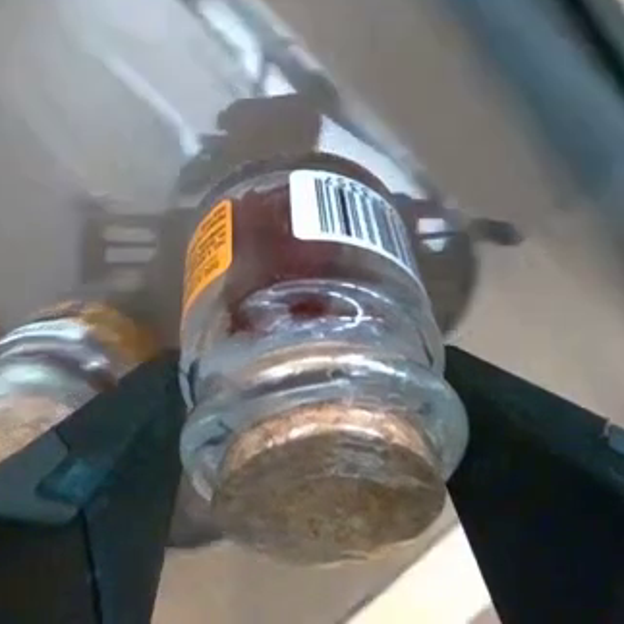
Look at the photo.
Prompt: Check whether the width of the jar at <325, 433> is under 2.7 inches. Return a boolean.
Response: True

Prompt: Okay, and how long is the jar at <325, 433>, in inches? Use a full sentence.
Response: Measured along its longest side, the jar at <325, 433> is about 2.7 inches.

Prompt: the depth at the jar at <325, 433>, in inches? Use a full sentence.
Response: The depth of the jar at <325, 433> is 3.0 inches.

